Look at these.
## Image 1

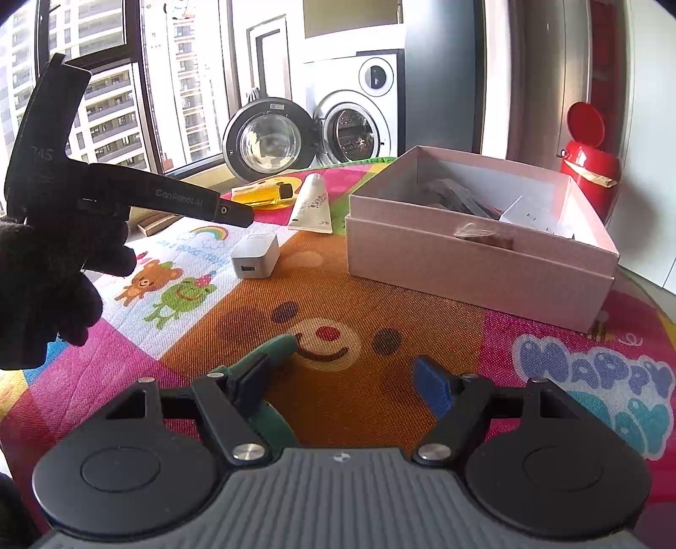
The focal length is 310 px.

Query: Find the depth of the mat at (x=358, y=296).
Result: 236 mm
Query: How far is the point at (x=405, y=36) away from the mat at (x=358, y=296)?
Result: 1270 mm
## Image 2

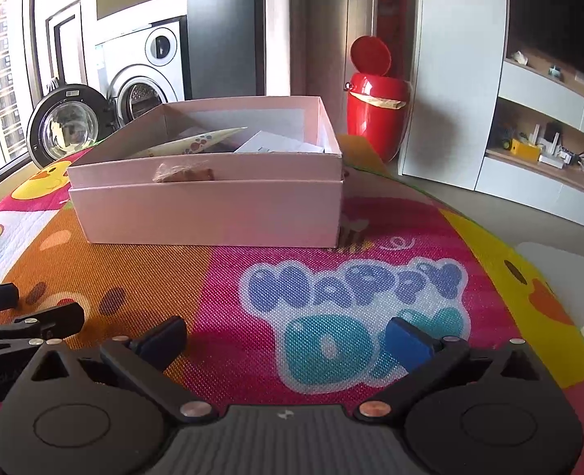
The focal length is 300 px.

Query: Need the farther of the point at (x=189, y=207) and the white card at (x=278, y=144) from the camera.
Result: the white card at (x=278, y=144)
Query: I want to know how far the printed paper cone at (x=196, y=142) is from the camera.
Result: 266 mm
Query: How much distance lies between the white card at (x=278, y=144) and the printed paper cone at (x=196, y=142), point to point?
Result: 77 mm
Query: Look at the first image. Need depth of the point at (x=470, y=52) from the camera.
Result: 847 mm
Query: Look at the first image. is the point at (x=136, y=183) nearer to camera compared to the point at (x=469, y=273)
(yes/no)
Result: yes
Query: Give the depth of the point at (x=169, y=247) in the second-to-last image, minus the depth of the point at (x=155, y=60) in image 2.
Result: -795 mm
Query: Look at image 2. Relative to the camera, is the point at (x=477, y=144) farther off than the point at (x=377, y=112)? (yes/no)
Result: yes
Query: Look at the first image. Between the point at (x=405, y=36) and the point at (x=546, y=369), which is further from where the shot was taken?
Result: the point at (x=405, y=36)
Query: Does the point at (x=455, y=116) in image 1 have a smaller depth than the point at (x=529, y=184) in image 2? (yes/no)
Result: yes
